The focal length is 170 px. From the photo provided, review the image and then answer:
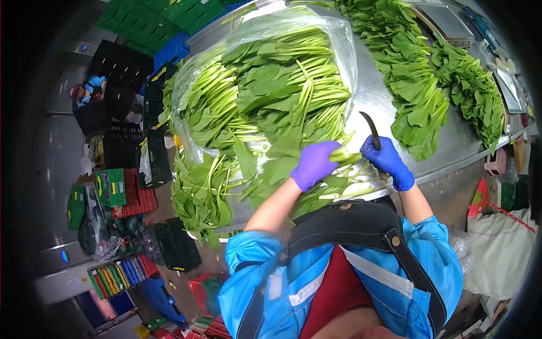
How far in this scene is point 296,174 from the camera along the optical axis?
1.194ft

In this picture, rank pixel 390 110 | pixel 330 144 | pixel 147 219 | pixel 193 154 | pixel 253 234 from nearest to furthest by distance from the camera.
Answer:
1. pixel 253 234
2. pixel 330 144
3. pixel 390 110
4. pixel 193 154
5. pixel 147 219

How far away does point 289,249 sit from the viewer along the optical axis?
10.70 inches

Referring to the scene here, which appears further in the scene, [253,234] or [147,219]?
[147,219]

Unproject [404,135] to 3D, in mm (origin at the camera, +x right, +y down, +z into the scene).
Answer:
(397, -143, 432)

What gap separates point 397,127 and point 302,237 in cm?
45.8

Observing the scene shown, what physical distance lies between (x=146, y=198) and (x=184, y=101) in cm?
199.3

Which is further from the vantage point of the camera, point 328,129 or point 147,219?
point 147,219

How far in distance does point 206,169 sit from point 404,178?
0.619 m

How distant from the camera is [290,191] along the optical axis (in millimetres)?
359

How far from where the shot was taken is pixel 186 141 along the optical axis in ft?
1.897

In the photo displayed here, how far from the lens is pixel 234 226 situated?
628 millimetres

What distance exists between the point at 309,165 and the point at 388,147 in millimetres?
183

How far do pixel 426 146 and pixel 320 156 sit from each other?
0.387 m

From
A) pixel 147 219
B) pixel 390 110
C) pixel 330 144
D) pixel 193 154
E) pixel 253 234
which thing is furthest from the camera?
pixel 147 219

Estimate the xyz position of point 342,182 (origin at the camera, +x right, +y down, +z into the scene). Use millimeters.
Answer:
(185, 4, 484)

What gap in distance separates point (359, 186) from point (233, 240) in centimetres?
39.8

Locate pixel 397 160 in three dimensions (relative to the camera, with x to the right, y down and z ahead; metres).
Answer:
(0.260, -0.045, 0.314)

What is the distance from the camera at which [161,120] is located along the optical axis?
1.030 metres

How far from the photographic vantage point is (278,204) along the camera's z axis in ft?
1.194

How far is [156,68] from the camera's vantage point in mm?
1571

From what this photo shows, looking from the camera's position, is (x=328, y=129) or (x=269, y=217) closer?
(x=269, y=217)

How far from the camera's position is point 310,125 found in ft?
1.591
